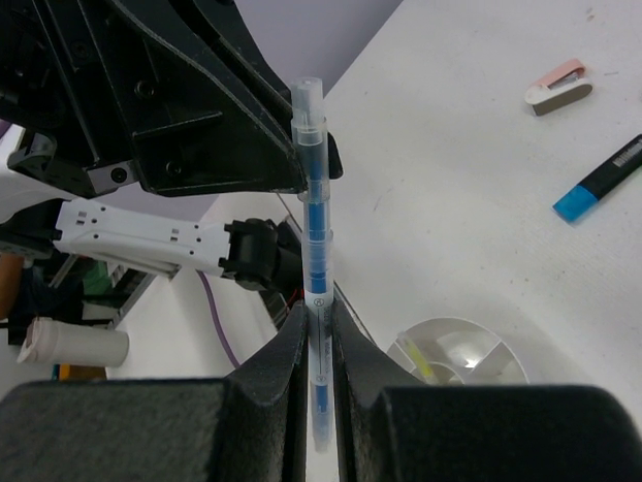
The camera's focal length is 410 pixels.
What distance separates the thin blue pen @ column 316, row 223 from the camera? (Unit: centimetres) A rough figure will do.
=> 12
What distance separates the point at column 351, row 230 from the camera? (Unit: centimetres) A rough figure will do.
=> 61
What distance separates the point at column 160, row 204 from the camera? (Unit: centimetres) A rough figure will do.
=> 80
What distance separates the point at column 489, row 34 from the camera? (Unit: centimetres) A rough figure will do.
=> 56
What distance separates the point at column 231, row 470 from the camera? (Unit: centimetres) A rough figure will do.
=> 4
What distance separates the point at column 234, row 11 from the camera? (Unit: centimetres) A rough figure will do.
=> 14
